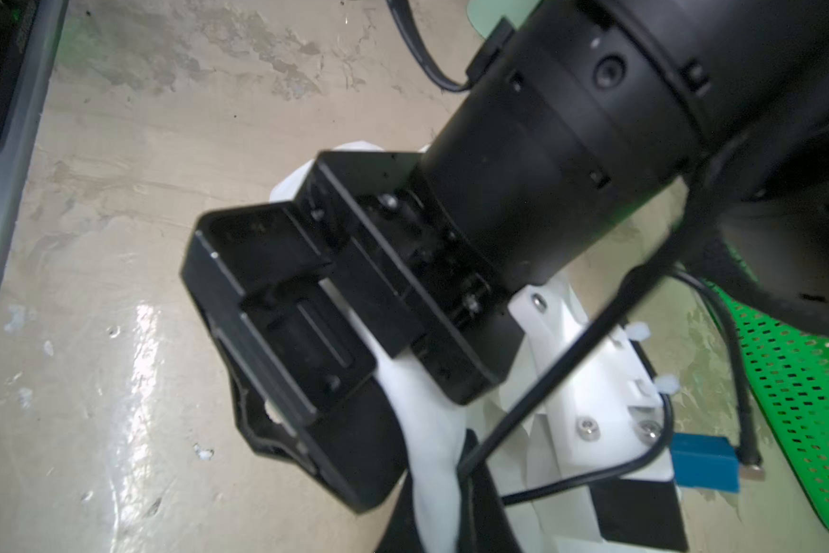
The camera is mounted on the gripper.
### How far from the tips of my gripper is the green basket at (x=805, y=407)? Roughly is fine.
Estimated at 14 inches.

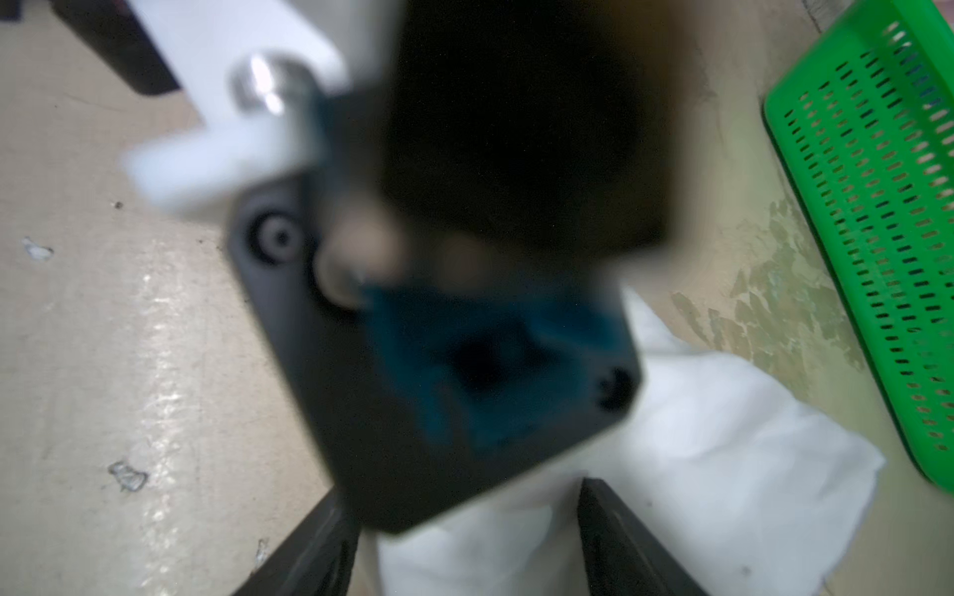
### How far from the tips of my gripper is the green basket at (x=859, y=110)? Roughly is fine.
Estimated at 13 inches.

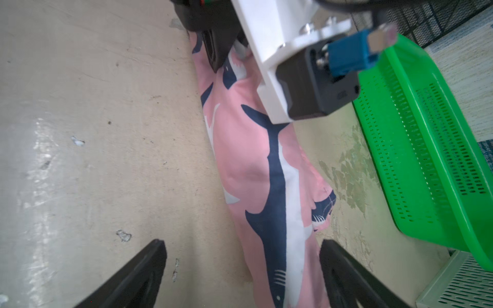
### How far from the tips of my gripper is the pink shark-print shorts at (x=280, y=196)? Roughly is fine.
Estimated at 2 inches.

